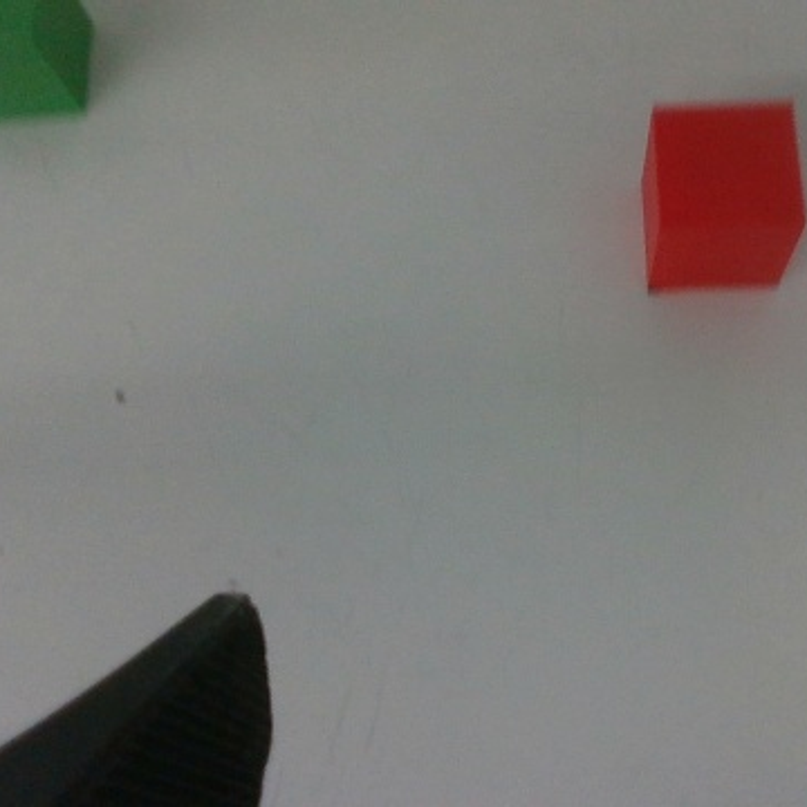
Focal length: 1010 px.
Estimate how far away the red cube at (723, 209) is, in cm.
37.2
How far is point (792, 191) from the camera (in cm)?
34.9
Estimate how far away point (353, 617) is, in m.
0.36
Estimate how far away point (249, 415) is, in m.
0.38
